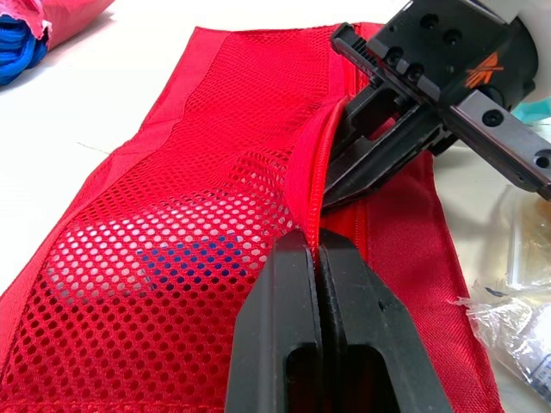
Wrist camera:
Depth of the spot at (526, 291) from the viewer?
About 0.110 m

Depth of the spot at (234, 269) from the viewer?
About 0.111 m

Depth of the spot at (135, 40) from the viewer?
About 0.329 m

Depth of the spot at (95, 182) from the viewer?
About 0.179 m

